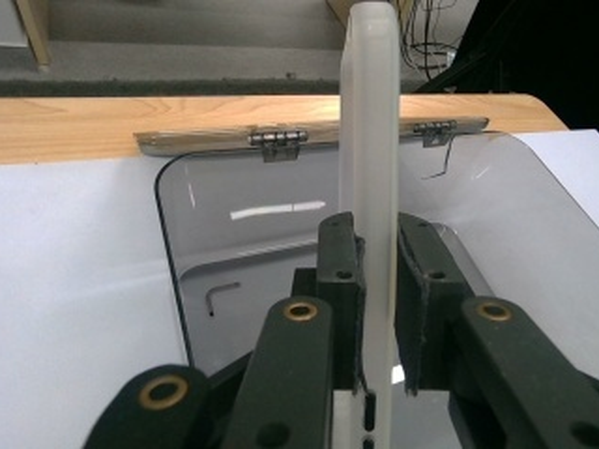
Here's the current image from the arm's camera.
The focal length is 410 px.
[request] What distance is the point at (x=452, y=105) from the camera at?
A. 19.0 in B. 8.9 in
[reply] A. 19.0 in
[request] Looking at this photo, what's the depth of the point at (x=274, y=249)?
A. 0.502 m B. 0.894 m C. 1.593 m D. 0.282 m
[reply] D. 0.282 m
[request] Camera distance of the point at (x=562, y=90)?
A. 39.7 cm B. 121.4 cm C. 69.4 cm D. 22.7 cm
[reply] B. 121.4 cm
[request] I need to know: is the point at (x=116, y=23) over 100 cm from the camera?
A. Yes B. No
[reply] A. Yes
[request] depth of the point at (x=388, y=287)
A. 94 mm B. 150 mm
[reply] A. 94 mm
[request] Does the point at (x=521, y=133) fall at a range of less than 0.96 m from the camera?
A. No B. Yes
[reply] B. Yes
